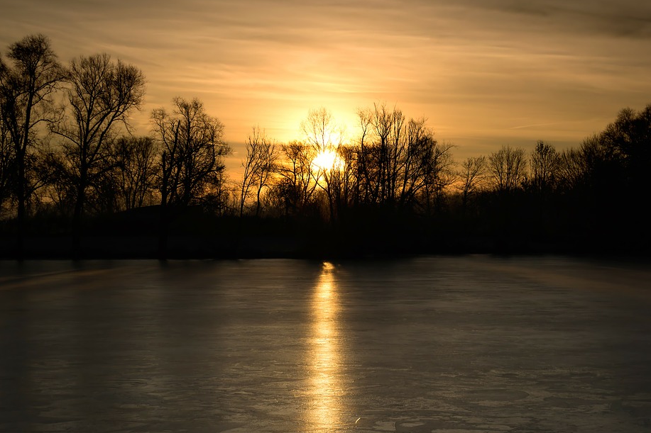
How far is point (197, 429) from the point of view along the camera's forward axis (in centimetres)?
642

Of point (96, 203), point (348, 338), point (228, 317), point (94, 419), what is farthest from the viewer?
point (96, 203)

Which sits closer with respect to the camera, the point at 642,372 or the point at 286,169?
the point at 642,372

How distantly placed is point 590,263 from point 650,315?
25.8m

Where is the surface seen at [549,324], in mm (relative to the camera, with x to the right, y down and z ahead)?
(3650, 1761, 13776)

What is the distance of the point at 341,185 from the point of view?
53.9 metres

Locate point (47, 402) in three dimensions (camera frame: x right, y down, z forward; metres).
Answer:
(-2.45, 1.64, 7.49)

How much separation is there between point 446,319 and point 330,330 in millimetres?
2545

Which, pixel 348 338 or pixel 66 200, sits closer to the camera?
pixel 348 338

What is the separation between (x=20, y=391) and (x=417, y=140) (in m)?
55.0

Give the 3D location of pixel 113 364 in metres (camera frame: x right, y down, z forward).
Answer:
(-2.40, 1.68, 9.62)

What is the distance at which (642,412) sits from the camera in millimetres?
6965

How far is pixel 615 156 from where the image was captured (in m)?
56.9

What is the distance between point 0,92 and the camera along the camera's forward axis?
141 feet

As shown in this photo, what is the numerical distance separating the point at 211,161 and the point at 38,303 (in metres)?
28.5

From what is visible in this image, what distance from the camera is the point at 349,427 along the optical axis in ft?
21.1

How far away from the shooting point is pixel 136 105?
45.4 m

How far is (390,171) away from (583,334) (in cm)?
4793

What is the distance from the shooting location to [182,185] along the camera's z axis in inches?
1808

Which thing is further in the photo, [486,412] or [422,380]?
[422,380]

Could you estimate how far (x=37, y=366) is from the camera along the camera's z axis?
31.3 ft

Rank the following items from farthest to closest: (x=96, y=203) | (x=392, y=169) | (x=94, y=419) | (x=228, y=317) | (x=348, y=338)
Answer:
(x=392, y=169)
(x=96, y=203)
(x=228, y=317)
(x=348, y=338)
(x=94, y=419)

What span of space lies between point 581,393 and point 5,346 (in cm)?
741
